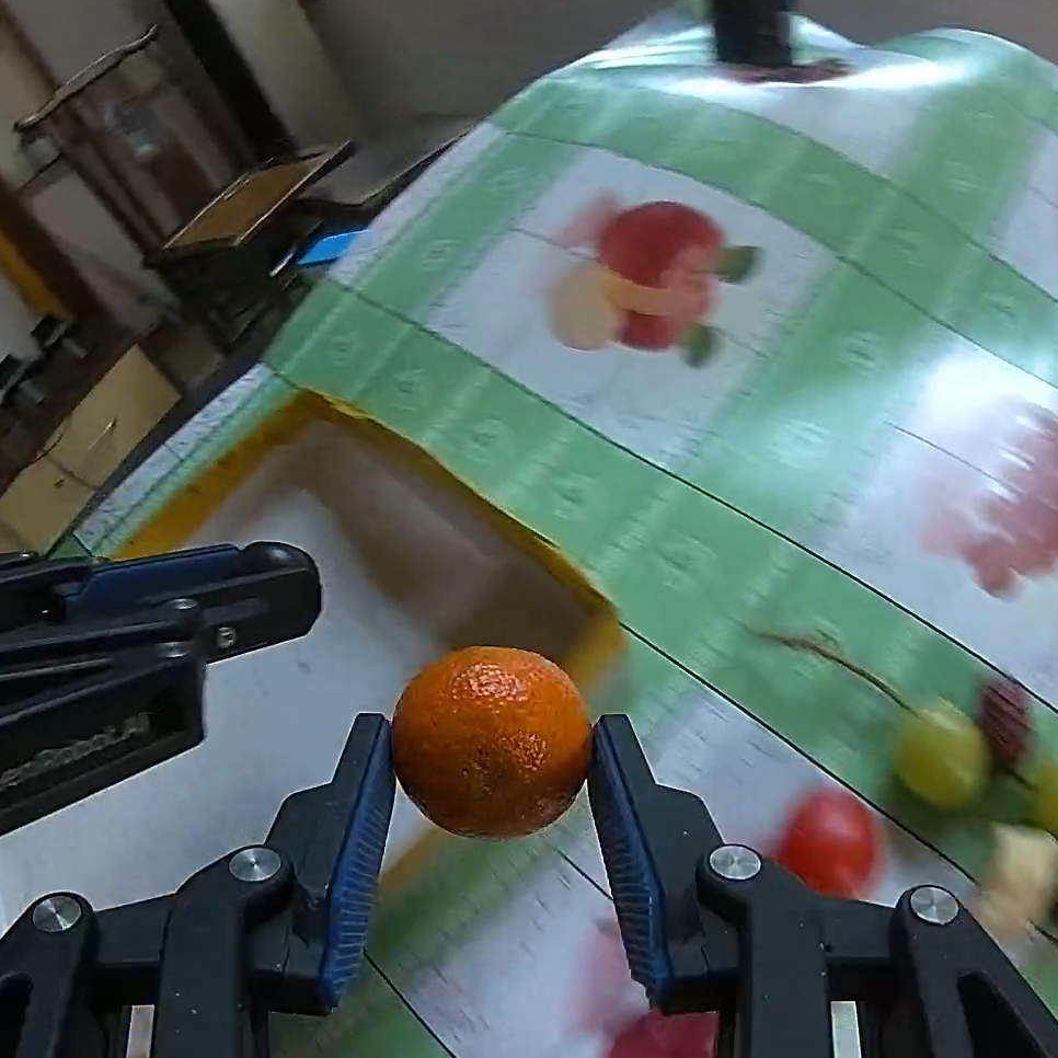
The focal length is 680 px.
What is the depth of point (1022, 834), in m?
0.122
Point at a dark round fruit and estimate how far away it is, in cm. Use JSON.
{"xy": [1005, 717], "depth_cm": 14.2}
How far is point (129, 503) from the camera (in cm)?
31.7
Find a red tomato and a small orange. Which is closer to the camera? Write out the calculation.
Red tomato: at (829, 841), depth ≈ 14.2 cm
Small orange: at (487, 727), depth ≈ 10.8 cm
Comparison: 10.8 < 14.2
Closer to the camera: small orange
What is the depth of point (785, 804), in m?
0.172
